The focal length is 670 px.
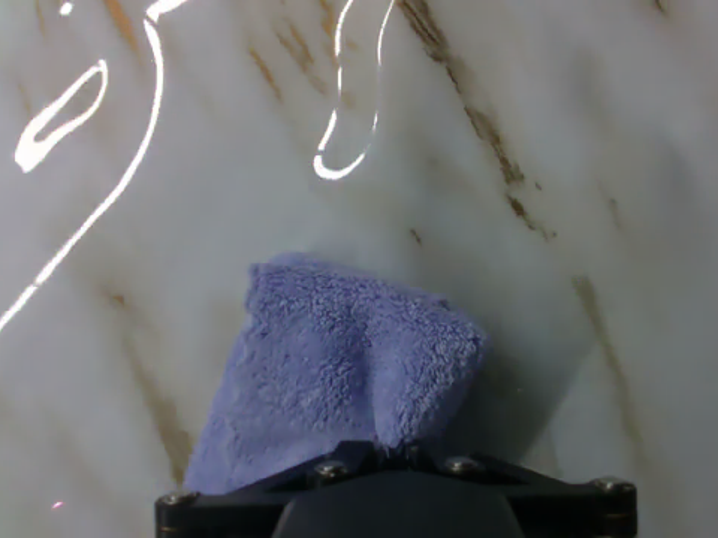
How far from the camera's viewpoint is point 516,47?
0.767 ft

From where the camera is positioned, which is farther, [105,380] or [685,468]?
[105,380]

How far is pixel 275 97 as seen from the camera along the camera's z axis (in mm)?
244

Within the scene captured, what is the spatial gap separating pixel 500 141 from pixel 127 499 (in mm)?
184

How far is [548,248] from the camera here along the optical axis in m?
0.231

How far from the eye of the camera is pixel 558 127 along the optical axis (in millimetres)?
231

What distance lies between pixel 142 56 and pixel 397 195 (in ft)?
0.345

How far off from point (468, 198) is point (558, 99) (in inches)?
1.83

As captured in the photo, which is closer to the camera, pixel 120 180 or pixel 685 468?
pixel 685 468

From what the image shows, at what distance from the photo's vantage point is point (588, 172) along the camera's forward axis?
0.754 ft

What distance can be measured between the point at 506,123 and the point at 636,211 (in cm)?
5.4

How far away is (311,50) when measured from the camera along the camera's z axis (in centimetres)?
24.3

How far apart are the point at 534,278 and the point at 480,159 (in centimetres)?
4.6

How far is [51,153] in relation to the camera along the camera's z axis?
0.835 ft

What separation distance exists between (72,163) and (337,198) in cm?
9.7

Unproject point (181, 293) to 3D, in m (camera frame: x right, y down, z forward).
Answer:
(-0.063, 0.009, 0.247)

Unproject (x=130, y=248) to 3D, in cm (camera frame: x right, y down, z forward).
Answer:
(-8.1, -0.7, 25.0)

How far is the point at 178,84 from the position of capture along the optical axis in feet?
0.816

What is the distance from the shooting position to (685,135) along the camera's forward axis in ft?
0.740

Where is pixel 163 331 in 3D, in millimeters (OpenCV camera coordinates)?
(-69, 22, 248)
